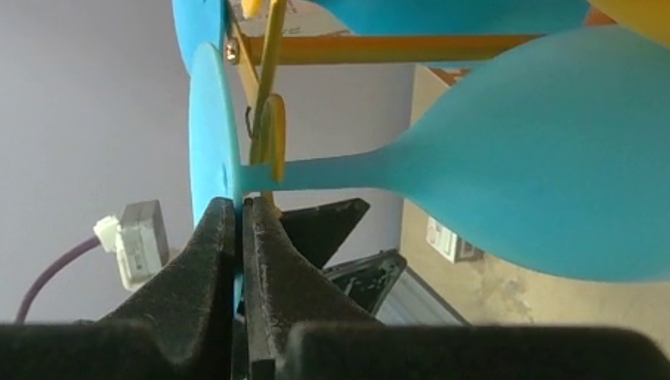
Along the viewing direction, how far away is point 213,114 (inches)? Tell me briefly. Seen from the camera, point 213,114 lies at a depth of 6.3 inches.
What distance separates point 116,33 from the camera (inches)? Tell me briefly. The distance from the camera to point 116,33 is 26.2 inches.
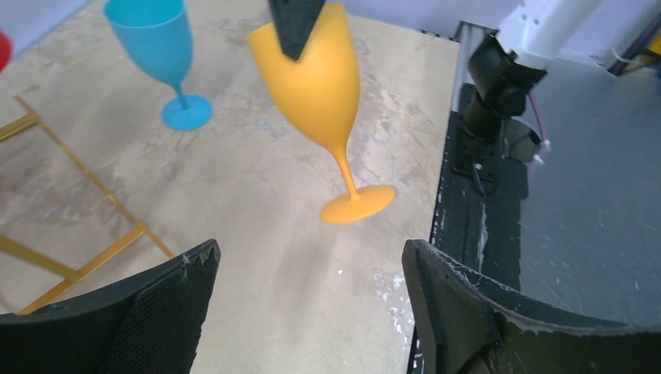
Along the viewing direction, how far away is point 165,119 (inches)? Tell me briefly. Seen from the camera, point 165,119 lies at a depth of 19.5 inches.
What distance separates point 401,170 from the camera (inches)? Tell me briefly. The distance from the camera to point 401,170 is 19.1 inches.
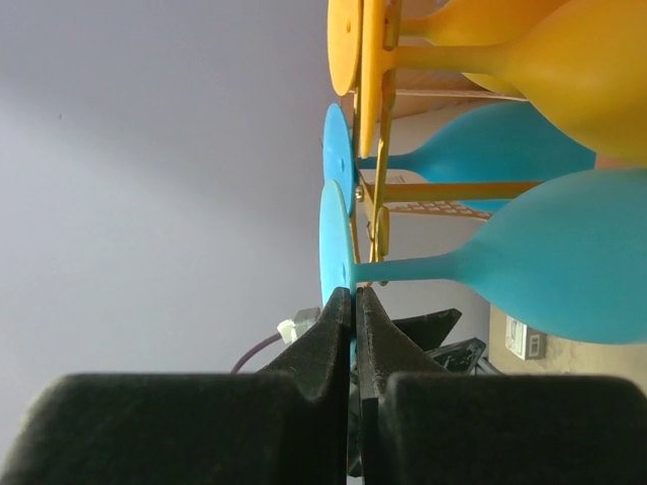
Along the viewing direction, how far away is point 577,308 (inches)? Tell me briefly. Seen from the camera, point 577,308 lies at a depth of 5.7 inches.
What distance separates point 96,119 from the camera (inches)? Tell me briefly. The distance from the camera to point 96,119 is 27.7 inches.
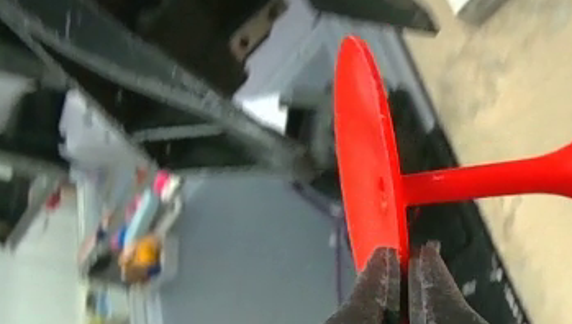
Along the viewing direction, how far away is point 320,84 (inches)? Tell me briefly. Seen from the camera, point 320,84 lies at a depth of 33.4 inches.
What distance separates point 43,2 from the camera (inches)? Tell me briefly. The distance from the camera to point 43,2 is 10.0 inches.
